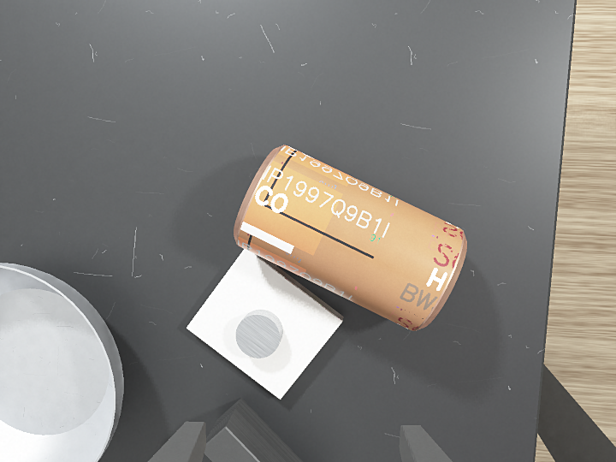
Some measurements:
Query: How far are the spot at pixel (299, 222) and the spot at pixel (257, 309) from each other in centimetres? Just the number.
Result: 9.1
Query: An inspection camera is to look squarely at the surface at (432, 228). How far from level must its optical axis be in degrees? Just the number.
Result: 33
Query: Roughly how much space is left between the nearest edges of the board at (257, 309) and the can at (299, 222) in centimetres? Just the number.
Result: 1.2
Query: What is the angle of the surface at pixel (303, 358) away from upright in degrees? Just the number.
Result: 90
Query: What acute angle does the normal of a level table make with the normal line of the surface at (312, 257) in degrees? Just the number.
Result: 26
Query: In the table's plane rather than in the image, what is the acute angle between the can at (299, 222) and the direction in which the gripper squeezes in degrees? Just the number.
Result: 24
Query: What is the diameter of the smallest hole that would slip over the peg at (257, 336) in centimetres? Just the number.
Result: 2.9
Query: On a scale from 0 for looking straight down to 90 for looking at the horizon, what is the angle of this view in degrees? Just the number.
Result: 10
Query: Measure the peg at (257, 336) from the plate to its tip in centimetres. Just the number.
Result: 1.3
